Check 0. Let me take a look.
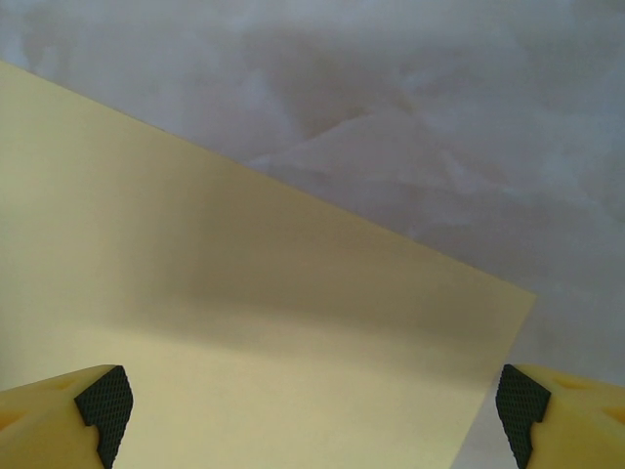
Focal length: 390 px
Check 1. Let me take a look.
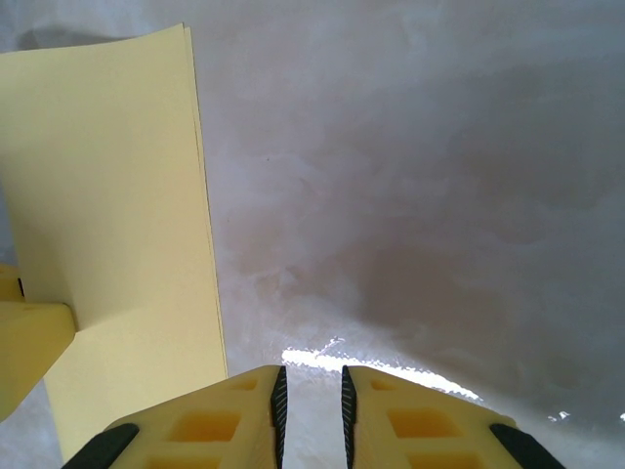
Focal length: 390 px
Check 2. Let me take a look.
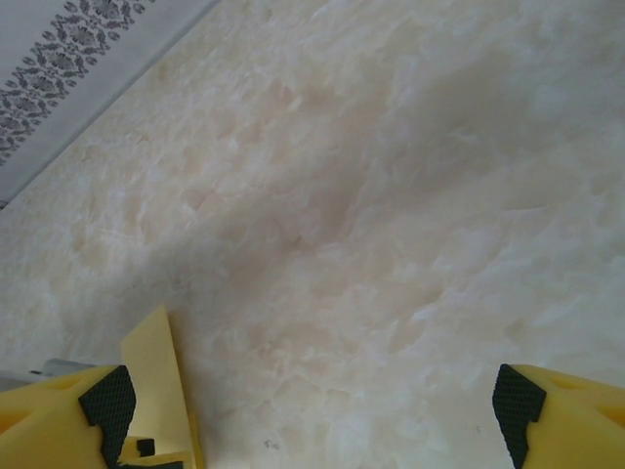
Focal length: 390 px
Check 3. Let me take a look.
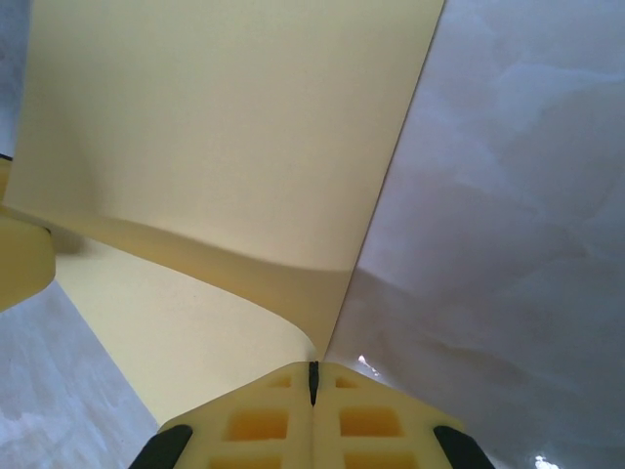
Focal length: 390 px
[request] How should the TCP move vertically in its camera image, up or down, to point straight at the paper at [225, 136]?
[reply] up
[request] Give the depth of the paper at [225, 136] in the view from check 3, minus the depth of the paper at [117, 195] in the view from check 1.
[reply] -2.2 cm
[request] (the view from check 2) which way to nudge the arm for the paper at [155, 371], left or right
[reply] left
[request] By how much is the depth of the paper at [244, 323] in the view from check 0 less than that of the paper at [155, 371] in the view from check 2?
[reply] 25.9 cm
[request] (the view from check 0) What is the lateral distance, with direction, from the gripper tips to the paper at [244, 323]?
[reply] left: 2.1 cm
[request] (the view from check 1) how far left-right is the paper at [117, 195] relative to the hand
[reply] left: 7.3 cm
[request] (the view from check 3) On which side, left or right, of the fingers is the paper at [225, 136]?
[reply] left
